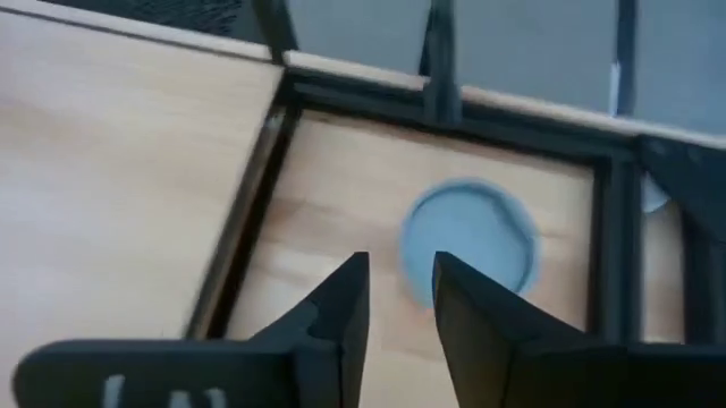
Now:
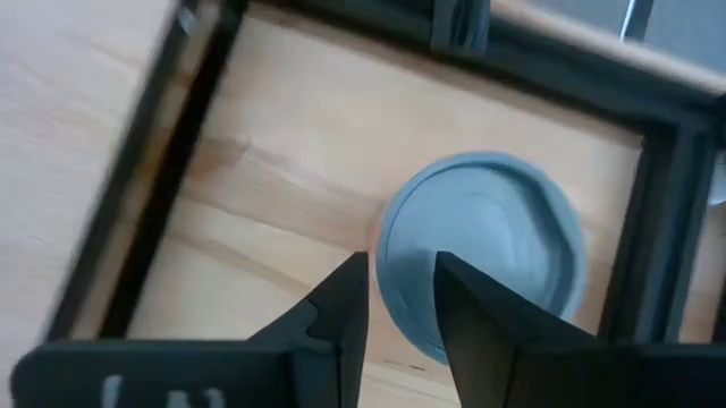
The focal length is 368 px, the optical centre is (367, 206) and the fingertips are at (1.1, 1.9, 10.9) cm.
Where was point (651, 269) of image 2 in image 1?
[610, 263]
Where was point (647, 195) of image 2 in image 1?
[600, 211]
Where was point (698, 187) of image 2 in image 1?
[632, 200]
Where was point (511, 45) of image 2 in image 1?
[480, 117]
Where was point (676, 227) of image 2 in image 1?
[623, 231]
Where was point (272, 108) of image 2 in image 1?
[320, 175]
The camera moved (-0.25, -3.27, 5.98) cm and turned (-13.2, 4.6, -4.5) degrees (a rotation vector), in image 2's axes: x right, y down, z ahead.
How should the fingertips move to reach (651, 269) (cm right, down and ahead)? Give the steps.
In image 1: (610, 263)
Lens distortion: small
Without the rotation = (610, 263) rotated by (13.2, -4.6, 4.5) degrees = (565, 194)
Parallax in x = 565 − 651 = -86 px
Pixels from centre = 565 − 367 = 198 px
Depth = (focal length × move right − pixels from centre × move ahead) ÷ parallax = (368 × (-0.25) − 198 × 5.98) ÷ (-86) = (-92 − 1184.04) ÷ (-86) = -1276.04 ÷ (-86) = 14.8 cm
Right of the camera ≈ 11.6 cm
Down from the camera ≈ 2.6 cm
From the fingertips = (right, down, depth) − fingertips = (11.6, 2.6, 14.8) − (1.1, 1.9, 10.9) = (10.5, 0.7, 3.9) cm
Would closing now pinch that exact spot? no
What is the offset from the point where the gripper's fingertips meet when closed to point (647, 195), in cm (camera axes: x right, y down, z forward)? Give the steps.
In image 1: (600, 211)
Lens distortion: small
Without the rotation = (600, 211) rotated by (13.2, -4.6, 4.5) degrees = (566, 144)
Parallax in x = 566 − 647 = -81 px
Pixels from centre = 566 − 367 = 199 px
Depth = (focal length × move right − pixels from centre × move ahead) ÷ parallax = (368 × (-0.25) − 199 × 5.98) ÷ (-81) = (-92 − 1190.02) ÷ (-81) = -1282.02 ÷ (-81) = 15.8 cm
Right of the camera ≈ 12.2 cm
Down from the camera ≈ -0.5 cm
From the fingertips = (right, down, depth) − fingertips = (12.2, -0.5, 15.8) − (1.1, 1.9, 10.9) = (11.1, -2.4, 4.9) cm
Would closing now pinch that exact spot? no
